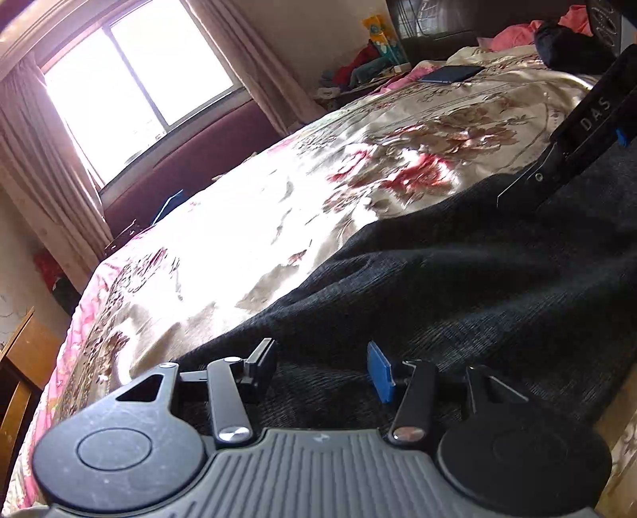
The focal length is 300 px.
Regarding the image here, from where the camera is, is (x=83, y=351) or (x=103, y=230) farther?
(x=103, y=230)

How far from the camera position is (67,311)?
171.1cm

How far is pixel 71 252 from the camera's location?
5.341 ft

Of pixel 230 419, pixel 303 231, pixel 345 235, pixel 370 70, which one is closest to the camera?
pixel 230 419

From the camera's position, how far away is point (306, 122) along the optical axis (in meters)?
1.95

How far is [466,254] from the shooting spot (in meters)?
0.16

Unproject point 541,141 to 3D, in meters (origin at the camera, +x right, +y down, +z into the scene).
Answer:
(0.269, -0.162, 0.259)

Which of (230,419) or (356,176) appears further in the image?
(356,176)

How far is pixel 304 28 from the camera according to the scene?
1.67 metres

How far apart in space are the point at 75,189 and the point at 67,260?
0.53 m

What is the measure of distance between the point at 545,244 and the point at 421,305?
101mm

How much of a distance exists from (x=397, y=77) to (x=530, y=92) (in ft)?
3.45

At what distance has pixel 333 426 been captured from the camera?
0.454 feet

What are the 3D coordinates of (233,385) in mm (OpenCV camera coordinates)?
(-26, 33, 83)

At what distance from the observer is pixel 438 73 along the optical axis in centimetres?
84.3

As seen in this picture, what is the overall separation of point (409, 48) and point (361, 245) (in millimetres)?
1681

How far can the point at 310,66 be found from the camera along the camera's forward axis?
188.5 centimetres

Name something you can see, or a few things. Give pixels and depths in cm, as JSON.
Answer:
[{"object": "floral bedspread", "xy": [247, 223], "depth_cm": 48.1}, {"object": "phone", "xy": [450, 75], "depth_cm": 78.3}]
